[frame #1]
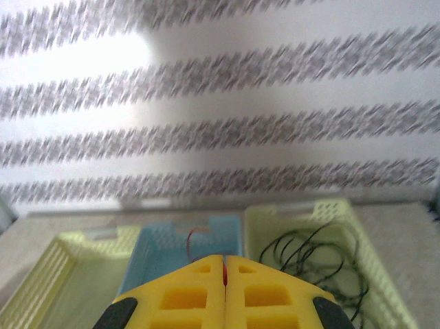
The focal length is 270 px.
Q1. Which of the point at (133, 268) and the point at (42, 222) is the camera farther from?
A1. point at (42, 222)

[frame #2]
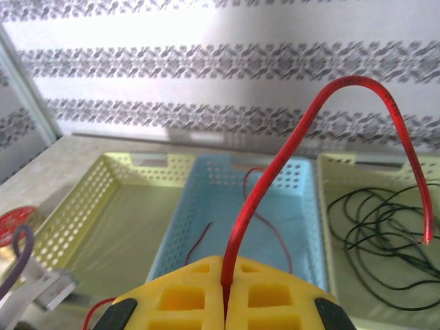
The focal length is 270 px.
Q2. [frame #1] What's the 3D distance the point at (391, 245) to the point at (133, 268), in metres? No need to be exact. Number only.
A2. 0.50

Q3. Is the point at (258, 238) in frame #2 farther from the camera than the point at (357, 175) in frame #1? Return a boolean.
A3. False

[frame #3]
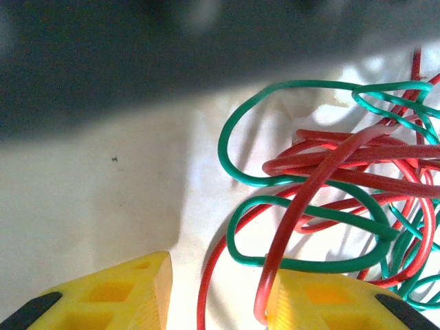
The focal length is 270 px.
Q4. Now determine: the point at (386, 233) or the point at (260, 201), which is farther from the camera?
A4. point at (260, 201)

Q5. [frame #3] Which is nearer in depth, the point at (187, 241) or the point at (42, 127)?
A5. point at (42, 127)

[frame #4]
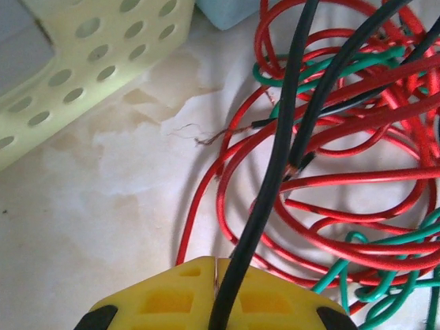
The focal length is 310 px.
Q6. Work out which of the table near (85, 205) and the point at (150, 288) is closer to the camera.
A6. point at (150, 288)

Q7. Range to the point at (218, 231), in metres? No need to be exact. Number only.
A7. 0.14

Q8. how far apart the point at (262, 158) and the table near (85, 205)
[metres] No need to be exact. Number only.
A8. 0.08

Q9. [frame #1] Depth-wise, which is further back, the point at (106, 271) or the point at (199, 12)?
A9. point at (106, 271)

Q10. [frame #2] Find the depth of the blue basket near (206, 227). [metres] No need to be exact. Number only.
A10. 0.48

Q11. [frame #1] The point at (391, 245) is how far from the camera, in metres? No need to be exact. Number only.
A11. 0.53

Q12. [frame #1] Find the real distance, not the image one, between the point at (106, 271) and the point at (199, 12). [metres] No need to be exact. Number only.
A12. 0.57

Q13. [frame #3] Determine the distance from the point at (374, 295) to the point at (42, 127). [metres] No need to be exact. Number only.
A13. 0.10

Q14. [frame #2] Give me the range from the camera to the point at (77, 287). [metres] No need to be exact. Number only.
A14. 0.42

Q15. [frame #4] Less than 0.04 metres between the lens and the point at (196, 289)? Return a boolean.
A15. False

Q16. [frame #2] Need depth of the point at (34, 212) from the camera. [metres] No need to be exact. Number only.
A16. 0.51

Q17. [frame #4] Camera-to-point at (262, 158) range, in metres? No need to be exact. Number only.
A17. 0.14

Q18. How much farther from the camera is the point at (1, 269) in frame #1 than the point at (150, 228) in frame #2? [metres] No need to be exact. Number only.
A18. 0.16

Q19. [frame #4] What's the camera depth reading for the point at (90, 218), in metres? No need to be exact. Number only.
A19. 0.13

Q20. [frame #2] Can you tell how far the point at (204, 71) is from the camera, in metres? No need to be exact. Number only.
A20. 0.58

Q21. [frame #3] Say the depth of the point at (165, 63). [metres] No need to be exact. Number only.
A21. 0.09

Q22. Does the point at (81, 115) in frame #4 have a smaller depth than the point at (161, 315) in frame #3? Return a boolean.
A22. False

